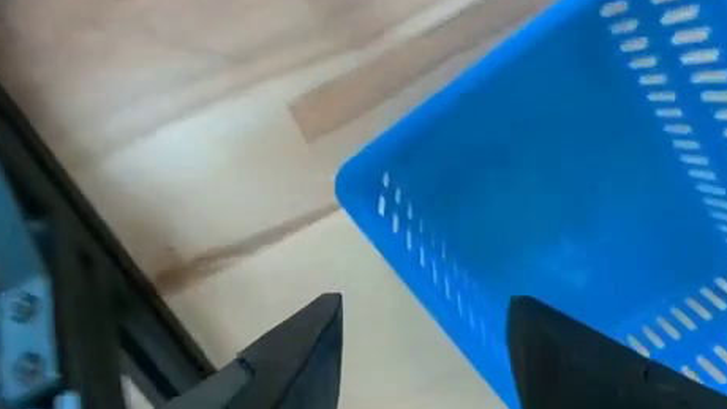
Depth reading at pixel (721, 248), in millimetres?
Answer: 205 mm
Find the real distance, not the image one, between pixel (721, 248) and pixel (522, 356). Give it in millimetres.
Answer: 165 mm
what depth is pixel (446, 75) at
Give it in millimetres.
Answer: 193 mm
